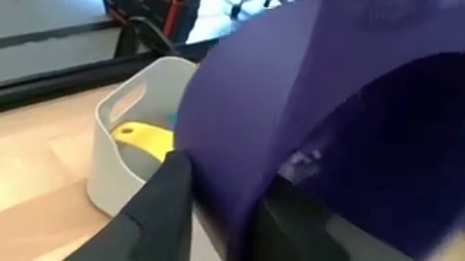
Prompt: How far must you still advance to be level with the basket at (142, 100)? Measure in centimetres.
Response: 30 cm.

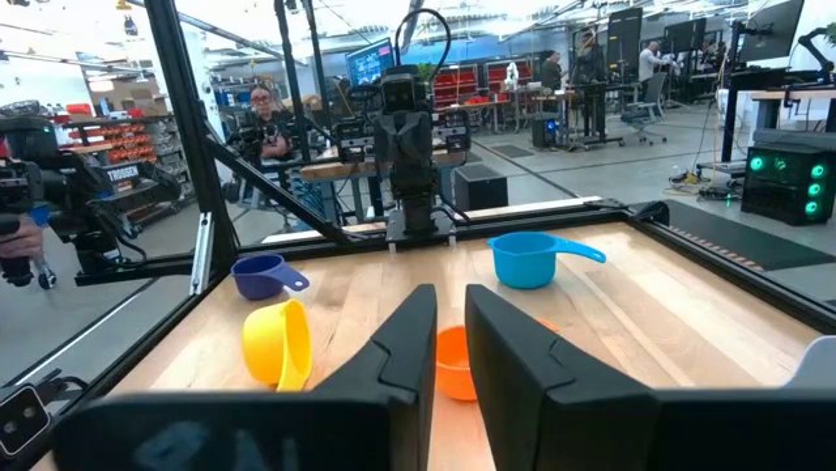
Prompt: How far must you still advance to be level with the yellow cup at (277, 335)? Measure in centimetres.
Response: 24 cm.

